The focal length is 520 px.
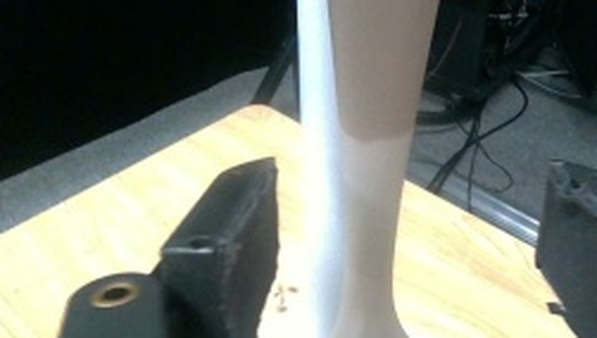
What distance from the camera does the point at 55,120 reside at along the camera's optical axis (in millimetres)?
1435

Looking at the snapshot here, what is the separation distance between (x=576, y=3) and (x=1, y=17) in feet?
5.69

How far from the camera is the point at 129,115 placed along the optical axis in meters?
1.57

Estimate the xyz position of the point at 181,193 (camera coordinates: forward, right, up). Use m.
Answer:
(0.553, -0.118, -0.026)

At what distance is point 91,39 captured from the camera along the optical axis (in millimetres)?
1398

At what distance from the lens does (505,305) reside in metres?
0.41

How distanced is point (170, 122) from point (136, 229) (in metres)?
1.20

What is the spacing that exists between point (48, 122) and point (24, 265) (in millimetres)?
1033

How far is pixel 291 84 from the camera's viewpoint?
177.3cm

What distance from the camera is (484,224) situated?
0.48 metres

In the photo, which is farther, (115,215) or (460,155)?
(460,155)

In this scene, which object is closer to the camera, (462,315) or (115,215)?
(462,315)

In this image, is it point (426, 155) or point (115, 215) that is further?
point (426, 155)

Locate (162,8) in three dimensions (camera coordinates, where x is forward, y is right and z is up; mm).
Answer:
(1490, -370, 445)

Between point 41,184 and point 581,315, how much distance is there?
1.57m

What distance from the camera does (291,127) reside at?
0.64 meters

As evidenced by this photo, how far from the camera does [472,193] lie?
1.39m

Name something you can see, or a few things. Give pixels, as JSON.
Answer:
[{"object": "spatula", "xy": [367, 248]}]
